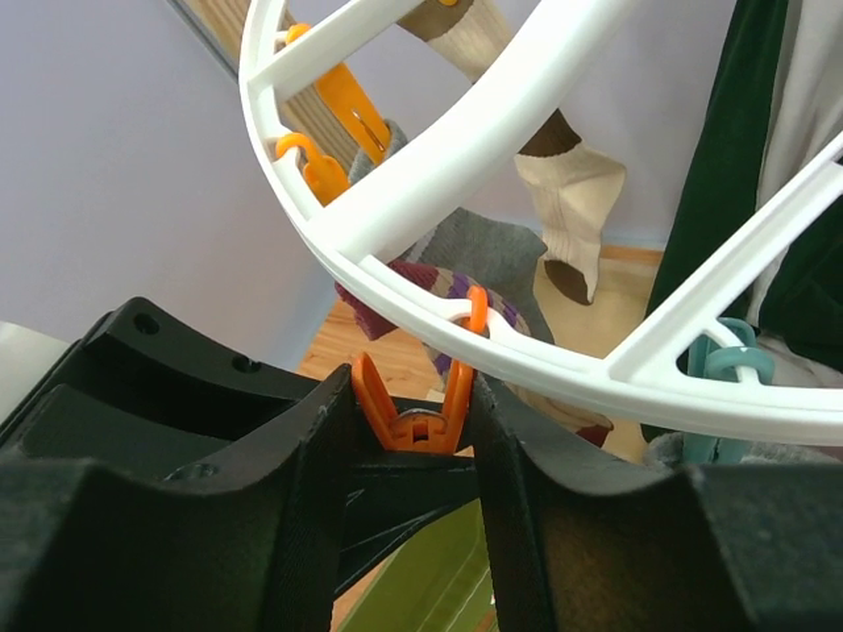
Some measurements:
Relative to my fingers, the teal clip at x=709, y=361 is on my right.
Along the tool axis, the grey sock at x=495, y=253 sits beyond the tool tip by seven inches.
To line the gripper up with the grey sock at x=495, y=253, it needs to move two inches to the right.
